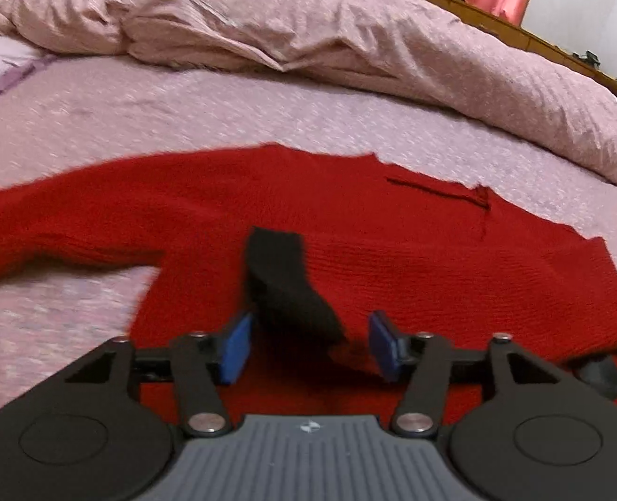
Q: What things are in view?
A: A red garment with a dark cuff, a pale pink bed cover, a bunched pink duvet and a black gripper with blue tips.
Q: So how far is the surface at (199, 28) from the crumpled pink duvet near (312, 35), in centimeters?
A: I get 19.2 cm.
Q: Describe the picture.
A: A black gripper with blue tips is in front of a red long-sleeved garment with one sleeve folded across it, laid on a pale pink bed with bunched bedding behind.
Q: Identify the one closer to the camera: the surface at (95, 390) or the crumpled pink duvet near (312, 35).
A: The surface at (95, 390) is nearer the lens.
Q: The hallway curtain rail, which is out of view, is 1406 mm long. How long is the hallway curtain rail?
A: The hallway curtain rail is 1406 mm long.
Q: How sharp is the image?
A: Somewhat soft and blurry
